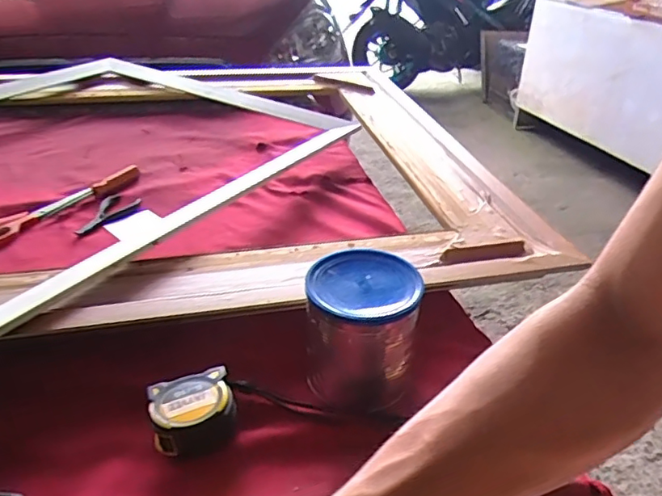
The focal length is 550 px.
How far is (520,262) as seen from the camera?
0.640m

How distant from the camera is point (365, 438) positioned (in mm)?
473

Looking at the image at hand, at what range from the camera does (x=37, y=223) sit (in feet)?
2.539

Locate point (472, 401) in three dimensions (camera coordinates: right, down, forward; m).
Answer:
(0.071, 0.076, 0.274)

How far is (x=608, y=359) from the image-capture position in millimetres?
269

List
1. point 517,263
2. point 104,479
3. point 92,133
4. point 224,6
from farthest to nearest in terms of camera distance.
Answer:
point 224,6 → point 92,133 → point 517,263 → point 104,479

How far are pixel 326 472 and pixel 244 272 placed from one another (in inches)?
10.08

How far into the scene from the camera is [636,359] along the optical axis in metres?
0.267

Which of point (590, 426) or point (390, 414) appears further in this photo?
point (390, 414)

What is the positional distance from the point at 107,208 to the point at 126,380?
382mm

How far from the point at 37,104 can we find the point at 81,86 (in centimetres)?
10.5

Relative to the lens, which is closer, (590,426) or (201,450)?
(590,426)

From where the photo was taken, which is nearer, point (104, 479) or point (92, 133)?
point (104, 479)

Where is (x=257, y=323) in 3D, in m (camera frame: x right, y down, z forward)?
(-0.072, 0.075, 0.552)

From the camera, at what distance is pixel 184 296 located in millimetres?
583

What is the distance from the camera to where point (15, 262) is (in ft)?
2.272

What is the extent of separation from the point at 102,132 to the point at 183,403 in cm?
75.9

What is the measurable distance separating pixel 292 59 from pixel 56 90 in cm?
96.2

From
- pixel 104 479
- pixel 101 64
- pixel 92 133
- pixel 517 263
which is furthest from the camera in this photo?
pixel 101 64

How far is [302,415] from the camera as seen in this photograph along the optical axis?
49.1 cm

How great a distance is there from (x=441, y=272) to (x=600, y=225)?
7.311ft

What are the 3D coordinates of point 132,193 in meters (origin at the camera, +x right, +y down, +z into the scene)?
(-0.305, -0.084, 0.868)

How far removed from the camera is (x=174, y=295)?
585 mm
